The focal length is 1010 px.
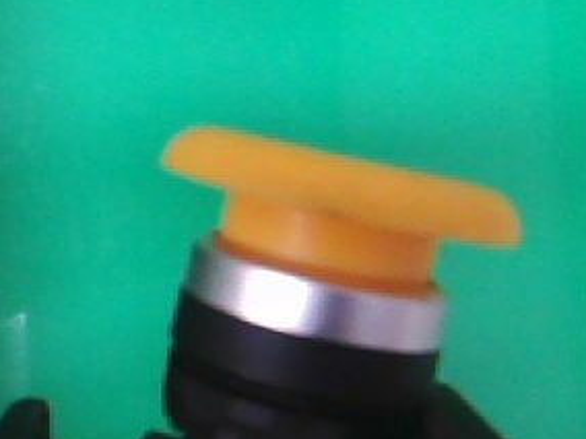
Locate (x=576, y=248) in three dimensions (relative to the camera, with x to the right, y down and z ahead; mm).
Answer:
(53, 5, 192)

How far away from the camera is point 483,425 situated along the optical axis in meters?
0.109

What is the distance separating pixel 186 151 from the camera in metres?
0.110

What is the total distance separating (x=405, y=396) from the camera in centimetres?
10.4

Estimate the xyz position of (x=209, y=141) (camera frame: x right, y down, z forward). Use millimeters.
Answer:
(-9, -9, 109)

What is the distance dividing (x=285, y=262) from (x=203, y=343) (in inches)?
0.46

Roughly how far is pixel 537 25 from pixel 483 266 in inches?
1.84

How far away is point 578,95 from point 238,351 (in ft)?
0.386

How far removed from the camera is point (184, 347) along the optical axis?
0.341ft

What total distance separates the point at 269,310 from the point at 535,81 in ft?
0.362

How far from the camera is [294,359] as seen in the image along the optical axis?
3.84 inches

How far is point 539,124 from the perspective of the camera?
0.629 ft

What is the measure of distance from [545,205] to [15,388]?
10.1 centimetres

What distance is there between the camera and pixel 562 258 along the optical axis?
19.2 centimetres

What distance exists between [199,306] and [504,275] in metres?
0.098

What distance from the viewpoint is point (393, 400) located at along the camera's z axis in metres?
0.102

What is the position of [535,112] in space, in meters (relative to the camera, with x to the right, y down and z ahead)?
(0.045, -0.020, 0.192)

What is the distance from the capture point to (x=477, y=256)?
187 mm
